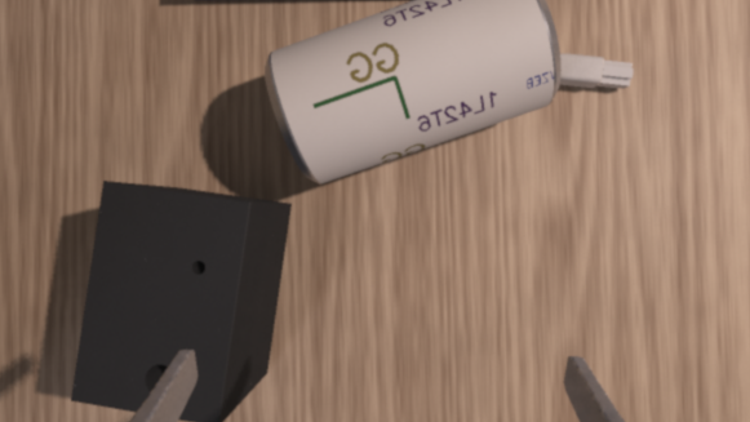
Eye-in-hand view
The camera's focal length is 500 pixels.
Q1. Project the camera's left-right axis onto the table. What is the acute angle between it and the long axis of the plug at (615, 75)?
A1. 7°

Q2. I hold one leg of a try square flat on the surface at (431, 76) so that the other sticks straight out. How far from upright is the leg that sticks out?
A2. 17°

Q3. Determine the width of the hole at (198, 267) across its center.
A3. 0.006 m

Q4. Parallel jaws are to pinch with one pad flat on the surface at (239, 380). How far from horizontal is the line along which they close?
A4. 0°

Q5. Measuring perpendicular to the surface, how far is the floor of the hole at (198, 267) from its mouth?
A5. 0.010 m

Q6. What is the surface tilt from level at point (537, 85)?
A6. 52°

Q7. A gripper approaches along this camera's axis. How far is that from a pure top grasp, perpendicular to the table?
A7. 5°

